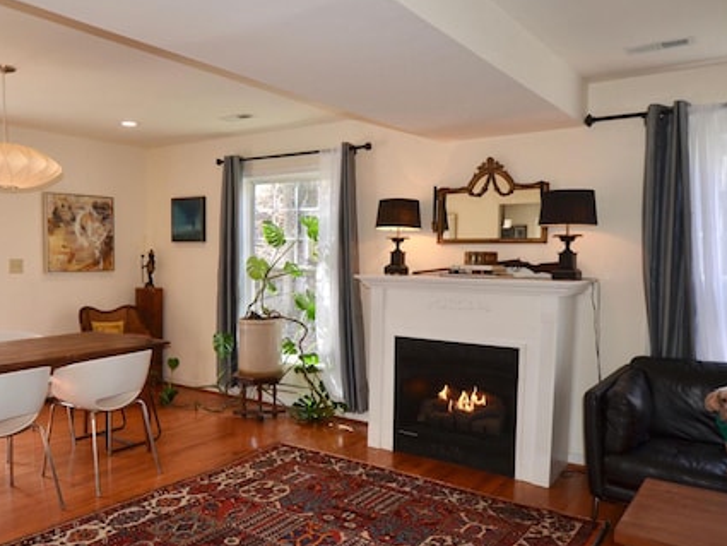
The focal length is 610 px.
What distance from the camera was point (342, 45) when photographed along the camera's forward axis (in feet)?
7.85

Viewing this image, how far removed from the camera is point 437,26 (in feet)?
7.45

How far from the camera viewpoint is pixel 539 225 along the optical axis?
4.01m

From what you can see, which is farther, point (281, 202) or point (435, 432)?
point (281, 202)

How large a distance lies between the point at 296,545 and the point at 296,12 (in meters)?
2.26

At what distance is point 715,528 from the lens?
2.27 meters

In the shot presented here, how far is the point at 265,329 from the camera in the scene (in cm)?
483

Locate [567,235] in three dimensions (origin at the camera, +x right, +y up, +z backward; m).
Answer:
(1.24, 0.23, -3.95)

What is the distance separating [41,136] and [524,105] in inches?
166

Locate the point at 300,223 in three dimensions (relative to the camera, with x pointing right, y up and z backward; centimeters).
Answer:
(-56, 43, -533)

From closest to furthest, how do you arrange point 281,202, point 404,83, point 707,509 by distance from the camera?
point 707,509
point 404,83
point 281,202

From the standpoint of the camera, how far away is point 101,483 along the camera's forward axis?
11.2 feet

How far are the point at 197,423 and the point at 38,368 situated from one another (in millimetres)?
1900

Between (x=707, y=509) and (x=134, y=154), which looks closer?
(x=707, y=509)

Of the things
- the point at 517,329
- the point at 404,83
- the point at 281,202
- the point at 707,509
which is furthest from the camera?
the point at 281,202

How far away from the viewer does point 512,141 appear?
4.28 meters

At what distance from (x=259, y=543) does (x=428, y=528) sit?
2.77 feet

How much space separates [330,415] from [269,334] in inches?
31.7

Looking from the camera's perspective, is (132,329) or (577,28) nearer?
(577,28)

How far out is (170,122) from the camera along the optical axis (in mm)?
5000

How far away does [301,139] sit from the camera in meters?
5.24

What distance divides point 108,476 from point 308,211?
2710mm

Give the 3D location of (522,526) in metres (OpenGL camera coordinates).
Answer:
(0.78, -1.27, -3.13)
